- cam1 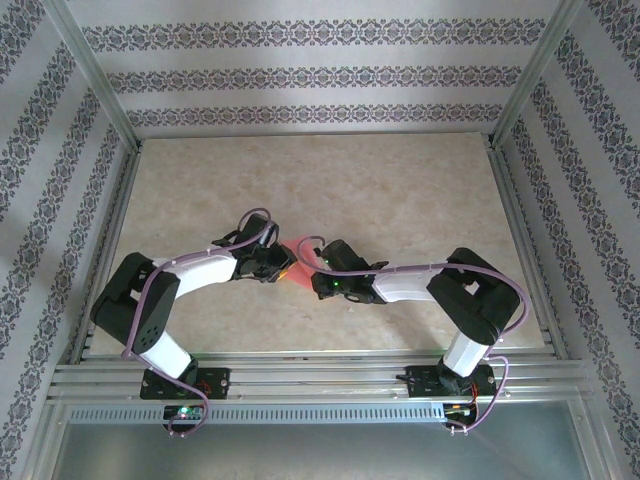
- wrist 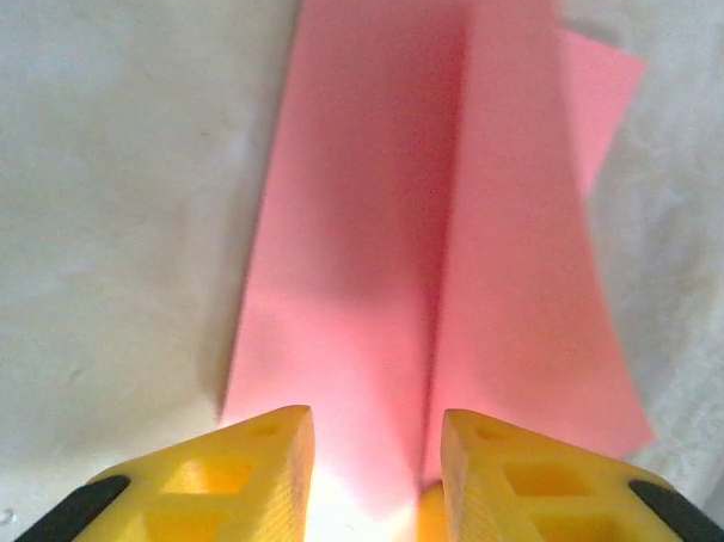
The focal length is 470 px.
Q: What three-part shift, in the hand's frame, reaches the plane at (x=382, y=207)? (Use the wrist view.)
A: 0.1 centimetres to the right, 3.7 centimetres up, 2.8 centimetres forward
